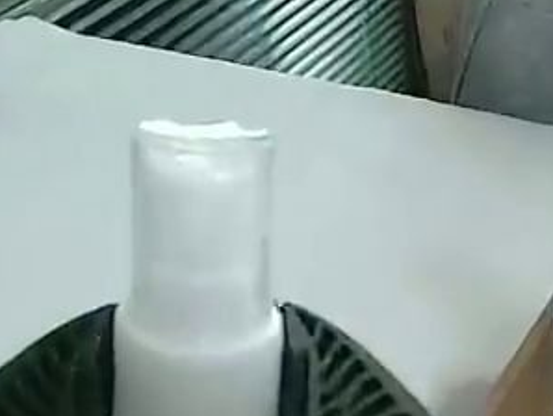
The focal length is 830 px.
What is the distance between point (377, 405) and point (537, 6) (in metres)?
0.426

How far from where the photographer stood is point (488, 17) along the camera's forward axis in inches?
19.81

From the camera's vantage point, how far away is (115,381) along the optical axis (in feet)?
0.386

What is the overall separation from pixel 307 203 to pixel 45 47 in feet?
1.098

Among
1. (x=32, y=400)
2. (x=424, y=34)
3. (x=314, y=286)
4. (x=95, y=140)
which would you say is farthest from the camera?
(x=424, y=34)

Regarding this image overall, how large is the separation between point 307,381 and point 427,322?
26.8 centimetres

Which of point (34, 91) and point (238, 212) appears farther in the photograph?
point (34, 91)

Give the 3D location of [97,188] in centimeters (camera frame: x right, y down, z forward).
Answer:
(-10.9, -1.2, 50.1)

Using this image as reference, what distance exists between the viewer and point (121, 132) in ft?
1.798

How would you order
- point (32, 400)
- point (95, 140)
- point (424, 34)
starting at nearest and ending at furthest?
point (32, 400) → point (95, 140) → point (424, 34)

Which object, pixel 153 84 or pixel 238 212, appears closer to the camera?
pixel 238 212

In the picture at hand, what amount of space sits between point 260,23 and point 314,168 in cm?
62.4

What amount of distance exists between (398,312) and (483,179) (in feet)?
0.345

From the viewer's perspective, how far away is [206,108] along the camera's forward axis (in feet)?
1.820

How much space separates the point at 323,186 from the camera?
465mm

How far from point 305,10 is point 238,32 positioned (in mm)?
126

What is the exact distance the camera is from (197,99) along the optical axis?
0.569 m

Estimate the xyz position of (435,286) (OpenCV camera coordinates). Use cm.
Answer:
(7.2, 3.6, 39.0)

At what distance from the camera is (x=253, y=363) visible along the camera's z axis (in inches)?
4.57

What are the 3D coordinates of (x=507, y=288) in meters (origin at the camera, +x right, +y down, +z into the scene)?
(0.102, 0.036, 0.382)

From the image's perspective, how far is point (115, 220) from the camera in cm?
47.2

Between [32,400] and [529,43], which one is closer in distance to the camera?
[32,400]

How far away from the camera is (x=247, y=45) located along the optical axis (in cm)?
105.8
